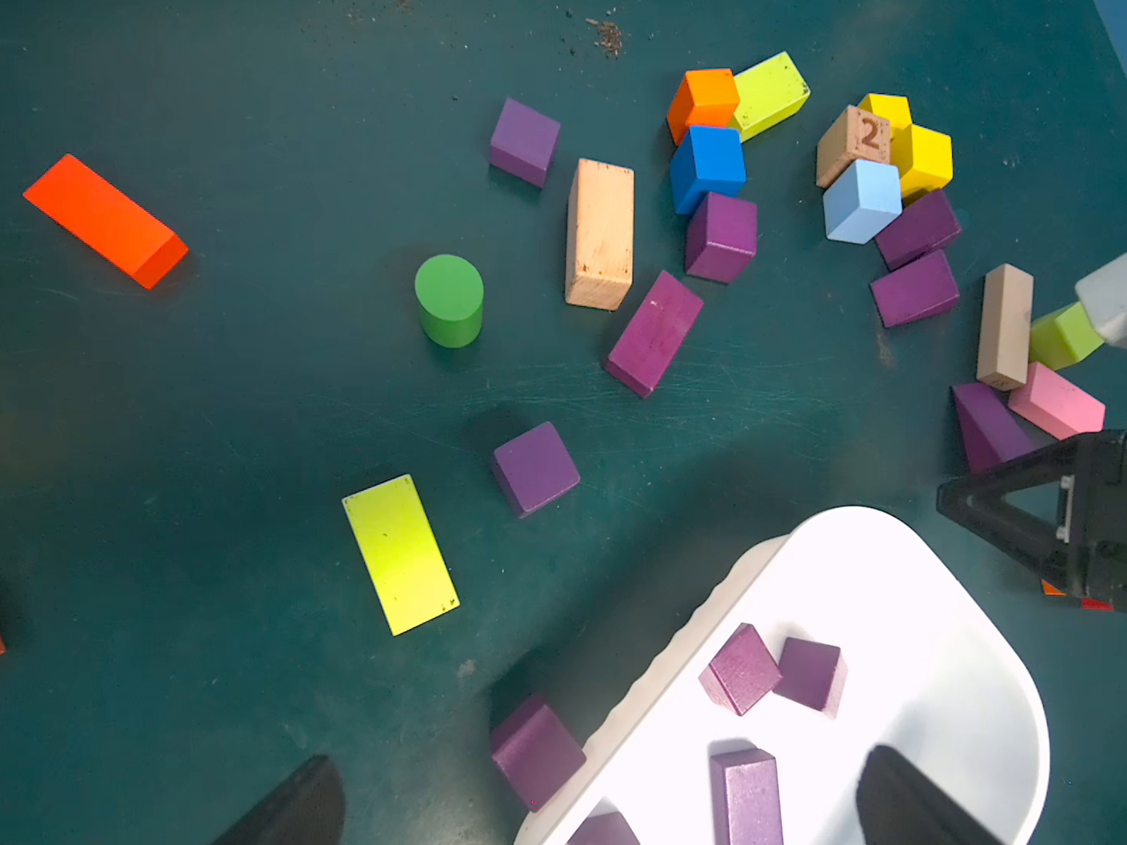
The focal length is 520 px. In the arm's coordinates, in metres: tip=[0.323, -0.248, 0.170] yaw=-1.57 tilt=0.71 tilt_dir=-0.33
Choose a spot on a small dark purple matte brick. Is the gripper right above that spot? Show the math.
Small dark purple matte brick: at (540, 758)
Going straight down, the gripper lands at: (512, 647)
Offset right in the picture ~ 0.010 m
Offset up in the picture ~ -0.037 m
Picture right, in the arm's axes = (cos(yaw), sin(yaw)) = (cos(-1.57), sin(-1.57)) = (0.001, -1.000)
Picture up, in the arm's axes = (-sin(yaw), cos(yaw)) = (1.000, 0.001)
Move = offset right * picture right + offset up * picture up = 0.010 * (0.001, -1.000) + (-0.037) * (1.000, 0.001) = (-0.037, -0.010) m
New position = tip + move = (0.323, -0.248) + (-0.037, -0.010) = (0.286, -0.258) m
Length of the move = sqrt((-0.037)**2 + (-0.010)**2) = 0.038 m
Lined up (within 0.02 m)? 0.038 >= 0.02, so no
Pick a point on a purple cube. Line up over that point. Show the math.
Purple cube: at (524, 142)
Going straight down, the gripper lands at: (512, 647)
Offset right in the picture ~ -0.004 m
Offset up in the picture ~ 0.233 m
Picture right, in the arm's axes = (cos(yaw), sin(yaw)) = (cos(-1.57), sin(-1.57)) = (0.001, -1.000)
Picture up, in the arm's axes = (-sin(yaw), cos(yaw)) = (1.000, 0.001)
Move = offset right * picture right + offset up * picture up = -0.004 * (0.001, -1.000) + 0.233 * (1.000, 0.001) = (0.233, 0.004) m
New position = tip + move = (0.323, -0.248) + (0.233, 0.004) = (0.556, -0.244) m
Length of the move = sqrt(0.233**2 + 0.004**2) = 0.233 m
Lined up before moving (within 0.02 m)? 0.233 >= 0.02, so no
